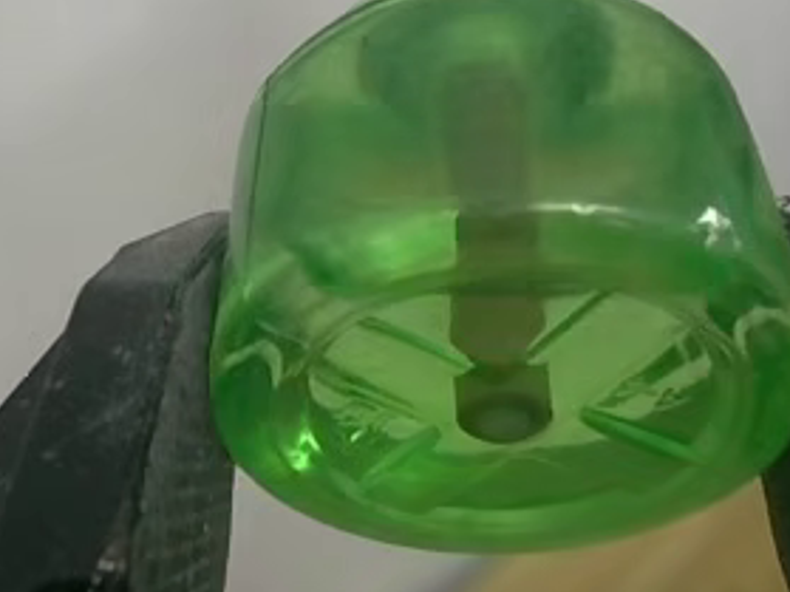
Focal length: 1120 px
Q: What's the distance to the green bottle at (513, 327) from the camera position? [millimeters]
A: 79 millimeters
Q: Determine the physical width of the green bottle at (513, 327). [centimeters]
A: 4.8 centimeters
